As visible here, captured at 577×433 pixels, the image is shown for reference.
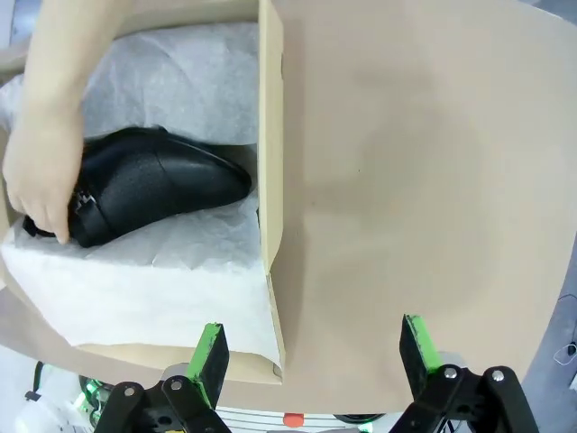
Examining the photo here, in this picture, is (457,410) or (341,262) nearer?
(457,410)

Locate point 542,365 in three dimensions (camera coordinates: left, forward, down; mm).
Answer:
(-1555, 1419, 867)

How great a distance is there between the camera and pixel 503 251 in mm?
350

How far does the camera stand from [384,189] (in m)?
0.34

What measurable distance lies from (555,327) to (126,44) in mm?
2129

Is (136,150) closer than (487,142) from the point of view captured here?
Yes

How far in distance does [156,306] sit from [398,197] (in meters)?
0.28

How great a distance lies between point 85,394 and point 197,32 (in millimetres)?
806

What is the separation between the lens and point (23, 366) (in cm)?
63.6

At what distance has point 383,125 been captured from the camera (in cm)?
32.2

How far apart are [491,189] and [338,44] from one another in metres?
0.24

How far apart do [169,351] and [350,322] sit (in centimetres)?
25.4

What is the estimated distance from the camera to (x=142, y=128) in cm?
27.2

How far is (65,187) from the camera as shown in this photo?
0.734ft

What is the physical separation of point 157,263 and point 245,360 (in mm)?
221

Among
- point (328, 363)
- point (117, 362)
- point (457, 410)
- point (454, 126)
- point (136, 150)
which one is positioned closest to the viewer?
point (457, 410)

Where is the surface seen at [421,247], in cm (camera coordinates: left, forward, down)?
(-15.6, 35.9, 2.8)

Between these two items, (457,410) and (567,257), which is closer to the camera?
(457,410)

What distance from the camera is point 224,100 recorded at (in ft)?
0.84

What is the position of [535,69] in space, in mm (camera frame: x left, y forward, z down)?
(-295, 277, -183)

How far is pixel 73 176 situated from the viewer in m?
0.22

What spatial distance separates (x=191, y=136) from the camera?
27.9 centimetres

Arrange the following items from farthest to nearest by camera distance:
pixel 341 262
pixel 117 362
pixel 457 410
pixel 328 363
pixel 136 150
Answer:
pixel 117 362 → pixel 328 363 → pixel 341 262 → pixel 136 150 → pixel 457 410
